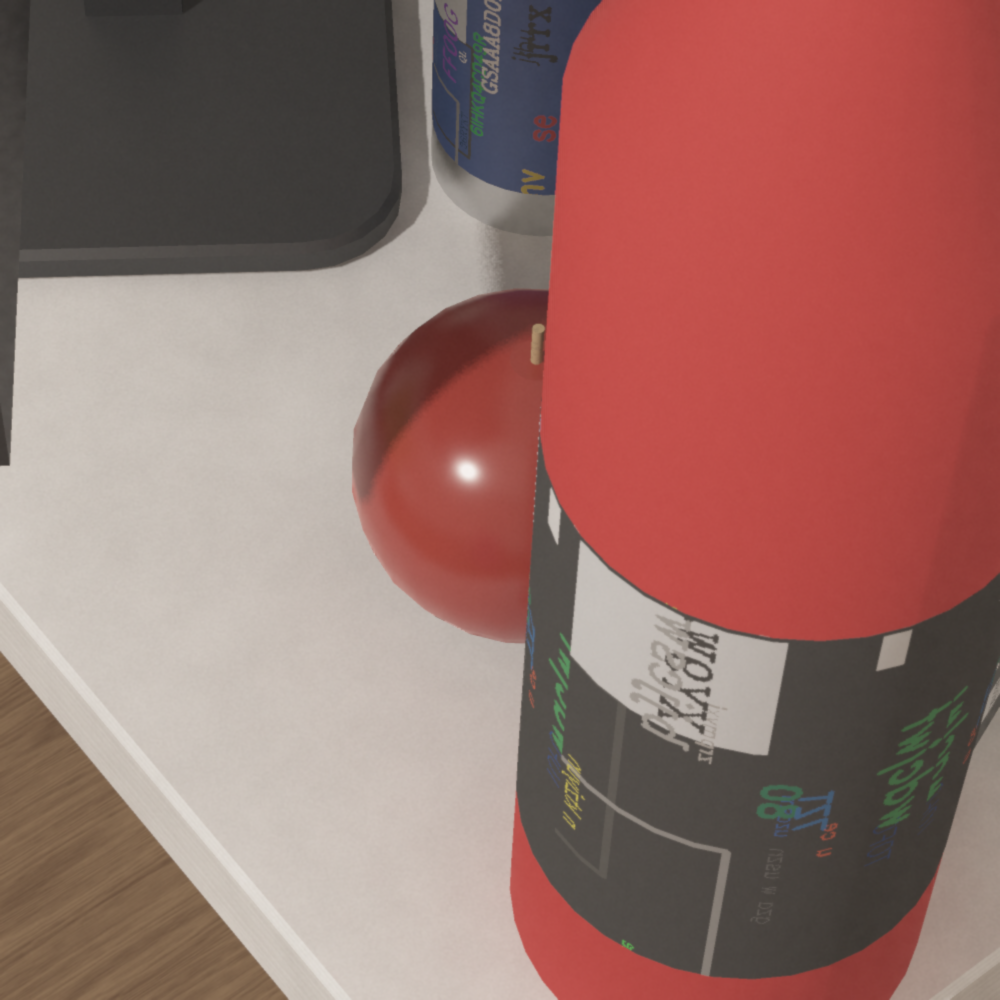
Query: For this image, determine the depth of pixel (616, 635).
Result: Its depth is about 52cm.
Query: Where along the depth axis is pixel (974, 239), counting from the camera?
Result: Its depth is about 43cm.
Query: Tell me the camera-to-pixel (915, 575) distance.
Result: 49cm.
